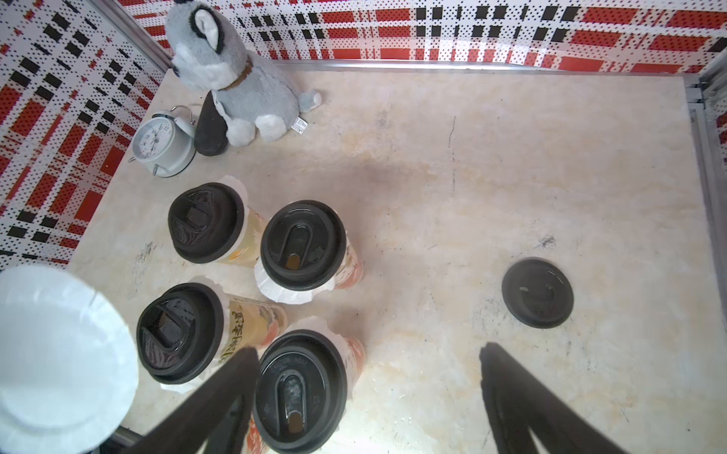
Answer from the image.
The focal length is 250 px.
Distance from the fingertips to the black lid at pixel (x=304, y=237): 17.7 centimeters.
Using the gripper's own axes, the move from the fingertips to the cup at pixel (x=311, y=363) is 4.8 centimeters to the left, 11.1 centimeters down and 8.3 centimeters forward.
